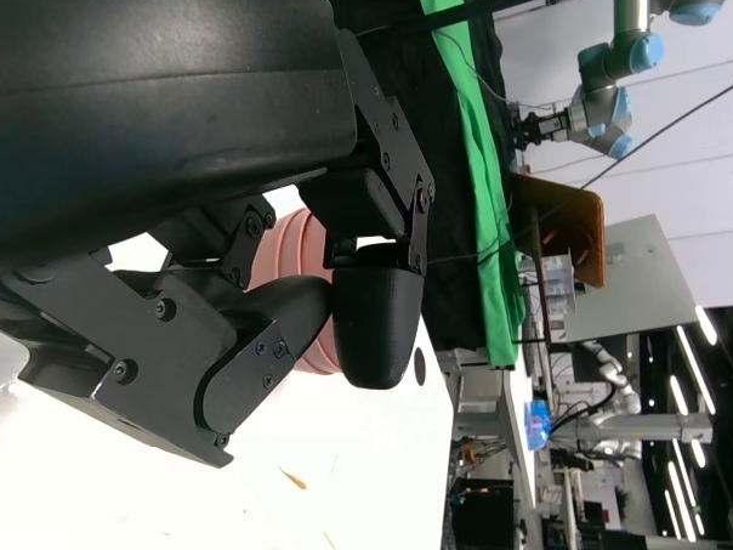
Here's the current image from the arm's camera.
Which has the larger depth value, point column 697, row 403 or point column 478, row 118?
Point column 697, row 403.
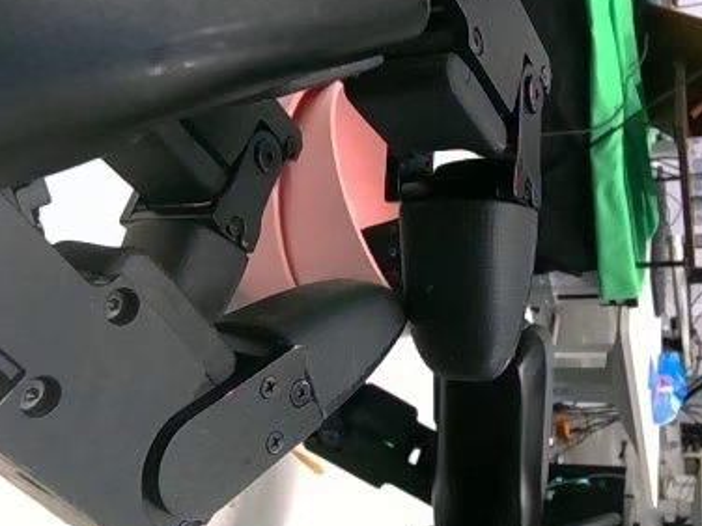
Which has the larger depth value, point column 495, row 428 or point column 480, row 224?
Point column 495, row 428.
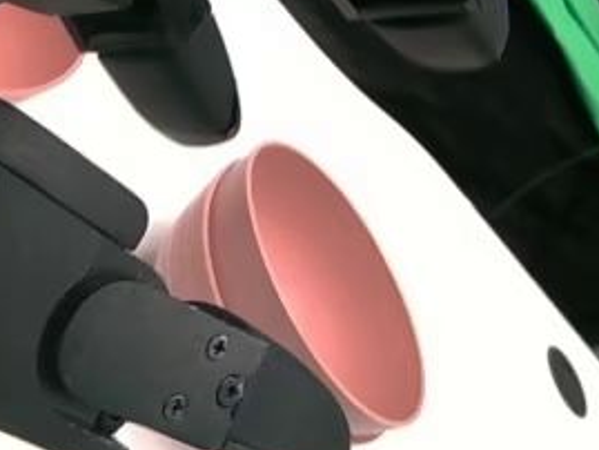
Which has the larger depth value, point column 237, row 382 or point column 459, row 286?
Point column 459, row 286.
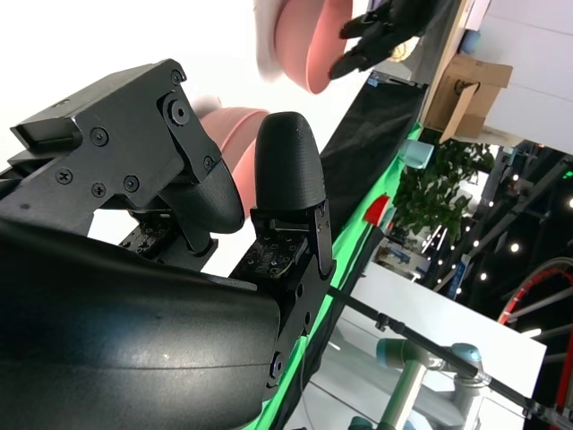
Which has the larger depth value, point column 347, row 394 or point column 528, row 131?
Point column 528, row 131.
